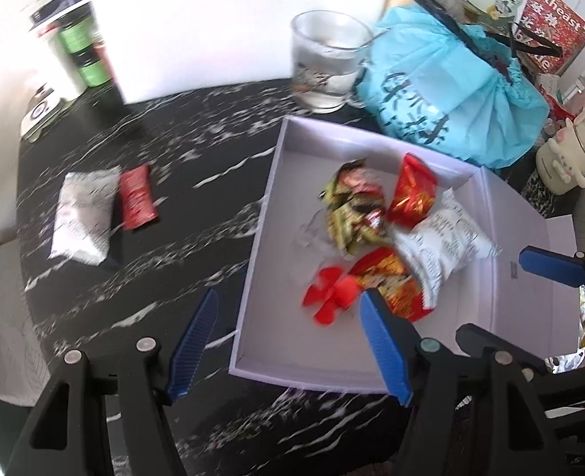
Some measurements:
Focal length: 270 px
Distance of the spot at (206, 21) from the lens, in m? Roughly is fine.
0.22
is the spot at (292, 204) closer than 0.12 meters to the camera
No.
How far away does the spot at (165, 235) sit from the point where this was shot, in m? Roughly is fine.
0.25
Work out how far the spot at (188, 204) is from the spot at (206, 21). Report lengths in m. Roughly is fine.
0.21
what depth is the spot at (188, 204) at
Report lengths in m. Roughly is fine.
0.26
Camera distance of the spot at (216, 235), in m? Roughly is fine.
0.26
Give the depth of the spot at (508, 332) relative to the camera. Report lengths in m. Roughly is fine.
0.20
